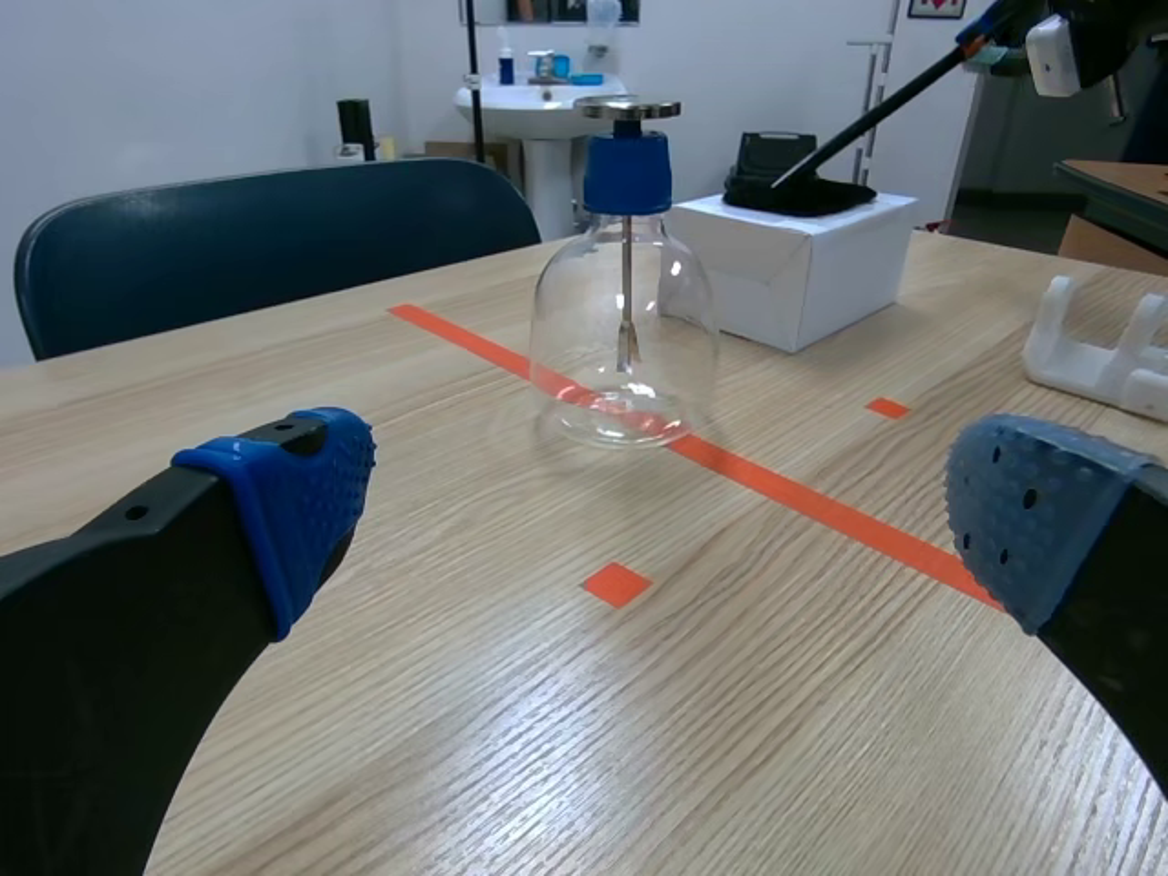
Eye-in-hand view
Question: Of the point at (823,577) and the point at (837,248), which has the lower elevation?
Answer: point at (823,577)

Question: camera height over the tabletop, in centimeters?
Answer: 18.0

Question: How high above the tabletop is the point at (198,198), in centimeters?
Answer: 6.0

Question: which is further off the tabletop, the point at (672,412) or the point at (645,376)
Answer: point at (645,376)

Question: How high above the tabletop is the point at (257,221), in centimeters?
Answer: 4.0

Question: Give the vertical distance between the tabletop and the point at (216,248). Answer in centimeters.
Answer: 2.5

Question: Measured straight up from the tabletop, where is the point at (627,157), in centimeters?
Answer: 13.3

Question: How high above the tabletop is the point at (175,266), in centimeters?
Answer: 1.7

